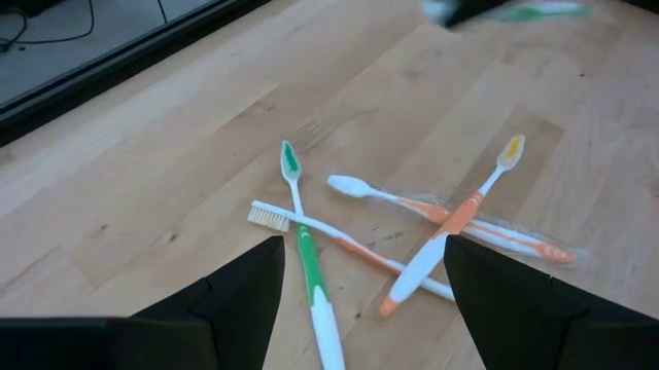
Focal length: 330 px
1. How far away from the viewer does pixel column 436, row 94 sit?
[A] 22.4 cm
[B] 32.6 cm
B
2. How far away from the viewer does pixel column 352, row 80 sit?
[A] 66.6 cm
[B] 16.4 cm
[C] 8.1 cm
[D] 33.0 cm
D
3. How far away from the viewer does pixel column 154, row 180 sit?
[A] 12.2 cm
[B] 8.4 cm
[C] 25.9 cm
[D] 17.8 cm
C
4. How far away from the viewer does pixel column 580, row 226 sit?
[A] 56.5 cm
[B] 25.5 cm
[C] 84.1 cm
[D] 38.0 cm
B
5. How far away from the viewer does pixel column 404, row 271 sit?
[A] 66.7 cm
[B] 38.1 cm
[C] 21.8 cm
C
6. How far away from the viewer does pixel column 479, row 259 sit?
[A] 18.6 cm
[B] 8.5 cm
B
